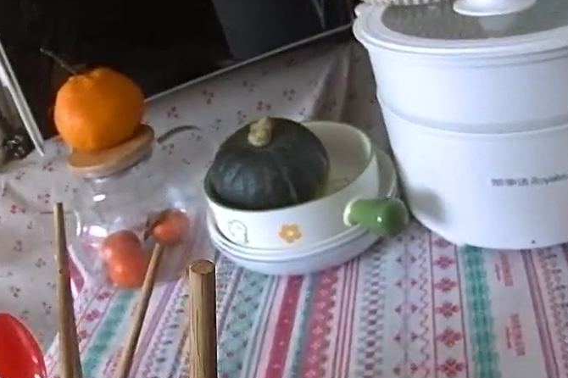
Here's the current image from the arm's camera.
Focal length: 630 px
Prompt: Wider than 20 cm? I mean the squash near <274, 163>. Return a boolean.
Response: false

Prompt: The white pot near <490, 83> and the squash near <274, 163>: which one is nearer to the camera?
Response: the white pot

Prompt: Give me the depth of the red spoon near <14, 354>.
Response: around 28.5 cm

